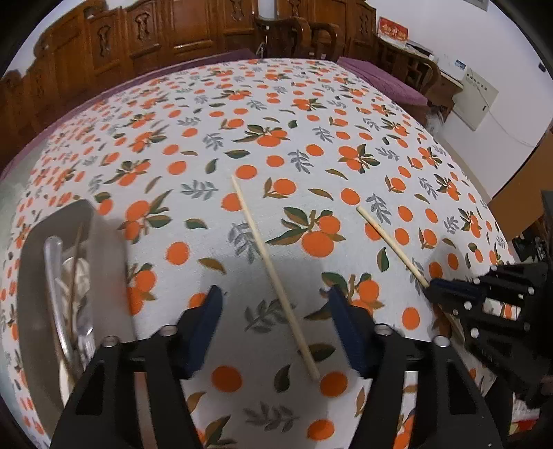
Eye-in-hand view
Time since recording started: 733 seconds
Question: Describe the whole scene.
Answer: A table is covered with a white cloth patterned with orange flowers and dark leaves, and wooden chairs stand around it. Two thin pale sticks are on or above the cloth, one near the middle and one by a black robotic hand at the right. A grey container with long utensils in it sits at the left, and two black gripper fingers reach in from the bottom.

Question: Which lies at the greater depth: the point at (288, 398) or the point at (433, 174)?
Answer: The point at (433, 174).

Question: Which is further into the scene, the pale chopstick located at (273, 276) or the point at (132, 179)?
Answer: The point at (132, 179).

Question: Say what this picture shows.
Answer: A pale wooden stick lies on a flowery tablecloth in front of black gripper fingers, with another stick near a black robotic hand on the right and a grey container on the left.

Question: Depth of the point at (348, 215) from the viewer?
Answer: 7.6 inches.

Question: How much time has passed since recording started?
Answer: 733 seconds have passed since recording started.

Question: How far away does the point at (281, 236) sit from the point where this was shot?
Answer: 7.0 inches.

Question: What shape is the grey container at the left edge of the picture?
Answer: It is a long box with rounded corners and an open top.

